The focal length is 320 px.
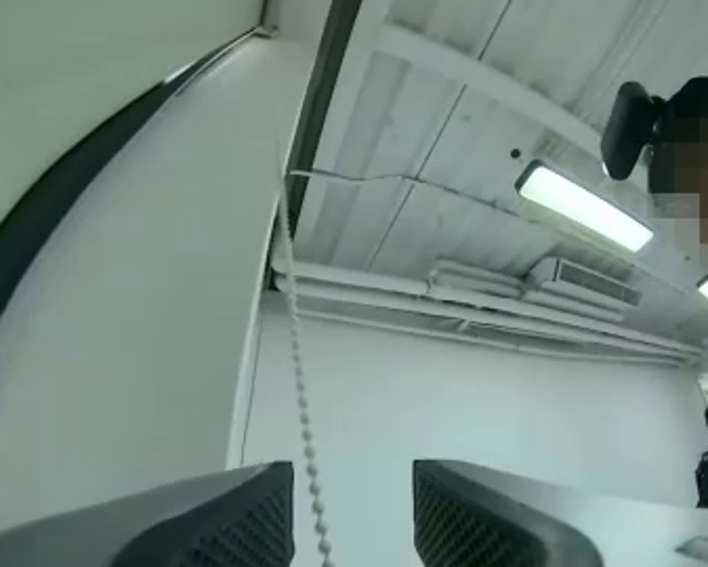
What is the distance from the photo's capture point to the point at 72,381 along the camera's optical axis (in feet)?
0.600

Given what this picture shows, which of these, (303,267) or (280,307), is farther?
(280,307)

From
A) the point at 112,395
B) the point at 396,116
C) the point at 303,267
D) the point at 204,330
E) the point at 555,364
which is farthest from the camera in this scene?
the point at 555,364

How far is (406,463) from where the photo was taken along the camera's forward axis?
168.0cm

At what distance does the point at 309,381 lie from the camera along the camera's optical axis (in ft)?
5.949

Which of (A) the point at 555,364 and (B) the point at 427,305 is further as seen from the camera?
(A) the point at 555,364

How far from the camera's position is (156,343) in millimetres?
224

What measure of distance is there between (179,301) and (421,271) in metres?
2.115

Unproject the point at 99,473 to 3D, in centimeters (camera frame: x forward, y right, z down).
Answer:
(15.3, -16.9, 12.4)

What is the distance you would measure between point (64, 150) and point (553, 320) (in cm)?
273.5

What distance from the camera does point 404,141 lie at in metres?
1.529

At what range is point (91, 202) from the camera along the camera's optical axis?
291 mm

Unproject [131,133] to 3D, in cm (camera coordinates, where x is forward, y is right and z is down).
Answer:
(37.5, -31.1, -21.9)

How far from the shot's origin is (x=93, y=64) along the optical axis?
0.824 feet

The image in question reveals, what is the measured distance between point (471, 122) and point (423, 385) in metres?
1.583

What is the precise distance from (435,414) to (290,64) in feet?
6.475

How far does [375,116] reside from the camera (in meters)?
1.427
